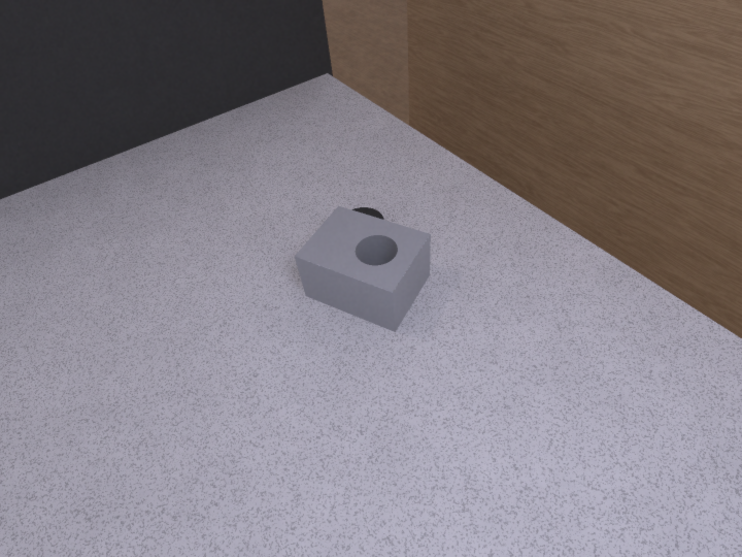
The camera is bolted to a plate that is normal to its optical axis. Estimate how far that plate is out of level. 41 deg.
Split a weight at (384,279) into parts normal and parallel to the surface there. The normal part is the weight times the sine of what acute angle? 90 deg.
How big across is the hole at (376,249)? 5 cm.
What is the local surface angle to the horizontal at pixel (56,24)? 90 deg.
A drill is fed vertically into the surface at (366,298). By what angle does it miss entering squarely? 90 deg.
